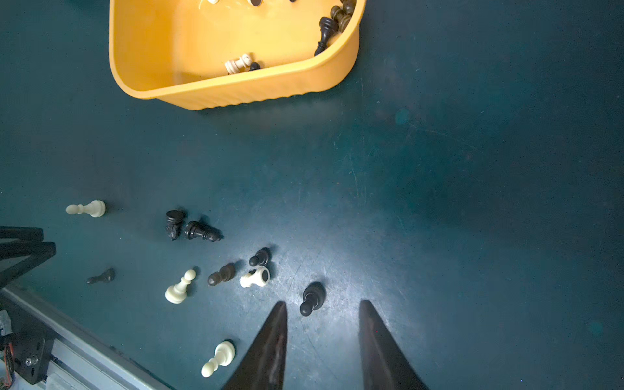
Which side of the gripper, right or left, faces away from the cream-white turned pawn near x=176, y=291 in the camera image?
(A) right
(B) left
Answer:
(A) right
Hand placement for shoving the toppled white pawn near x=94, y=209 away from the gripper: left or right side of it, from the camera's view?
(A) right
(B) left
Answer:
(A) right
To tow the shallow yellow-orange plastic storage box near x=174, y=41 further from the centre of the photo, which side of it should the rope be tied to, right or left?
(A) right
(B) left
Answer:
(B) left
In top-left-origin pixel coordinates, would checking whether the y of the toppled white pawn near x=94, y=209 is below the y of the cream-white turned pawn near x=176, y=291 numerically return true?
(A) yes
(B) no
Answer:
(A) yes
